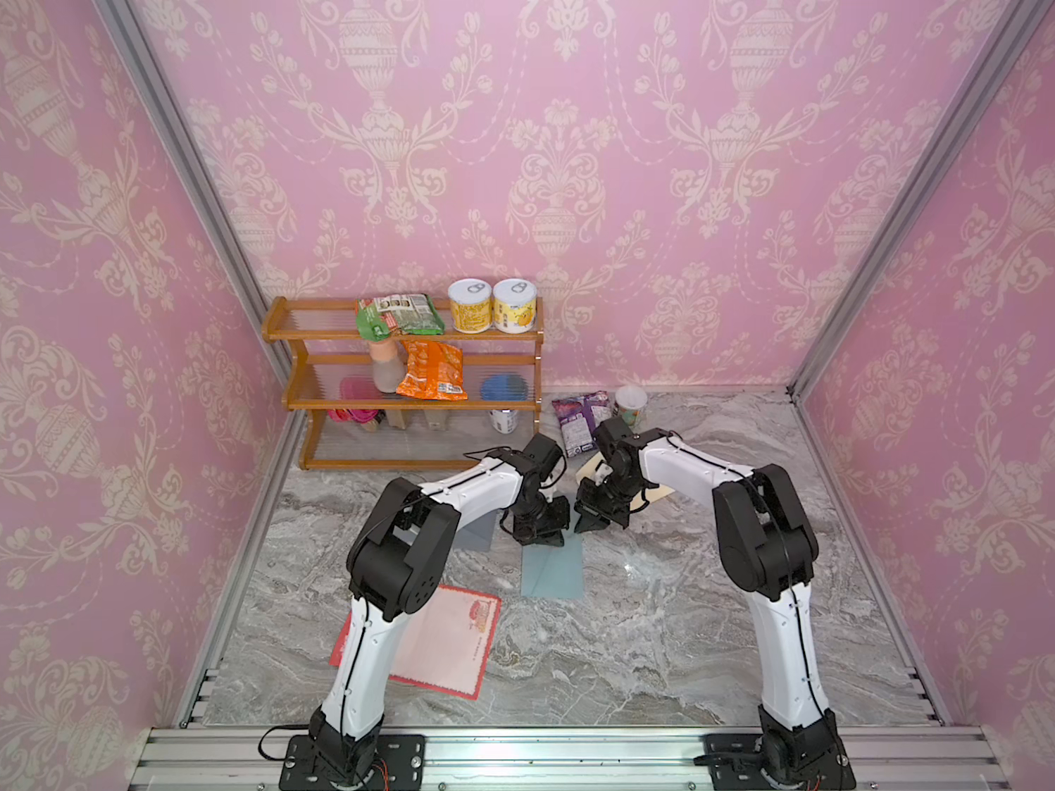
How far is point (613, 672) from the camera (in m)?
0.83
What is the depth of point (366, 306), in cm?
90.9
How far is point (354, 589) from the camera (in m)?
0.59
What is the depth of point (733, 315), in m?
1.10
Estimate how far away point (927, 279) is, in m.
0.89
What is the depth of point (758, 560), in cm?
58.1
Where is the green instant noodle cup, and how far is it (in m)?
(630, 400), 1.116 m
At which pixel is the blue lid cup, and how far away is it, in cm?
(503, 385), 108.5 cm
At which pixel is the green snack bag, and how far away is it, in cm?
(379, 319), 88.3 cm
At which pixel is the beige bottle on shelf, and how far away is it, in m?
(387, 356), 0.955 m
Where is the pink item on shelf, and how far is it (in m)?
(351, 389), 1.050 m
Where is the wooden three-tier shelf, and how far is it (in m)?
(396, 356), 0.961 m
